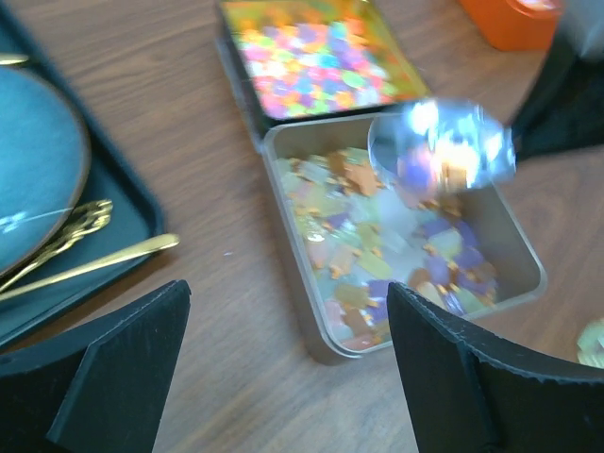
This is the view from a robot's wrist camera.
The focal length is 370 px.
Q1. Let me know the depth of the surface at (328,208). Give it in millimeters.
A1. approximately 324 mm

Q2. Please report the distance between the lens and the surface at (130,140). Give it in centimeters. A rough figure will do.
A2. approximately 33 cm

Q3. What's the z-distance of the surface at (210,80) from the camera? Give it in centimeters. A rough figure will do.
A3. approximately 37 cm

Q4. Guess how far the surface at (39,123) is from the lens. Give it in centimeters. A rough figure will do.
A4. approximately 29 cm

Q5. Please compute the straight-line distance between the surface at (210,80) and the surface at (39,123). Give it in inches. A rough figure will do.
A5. approximately 6 in

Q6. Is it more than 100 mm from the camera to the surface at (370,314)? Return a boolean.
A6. true

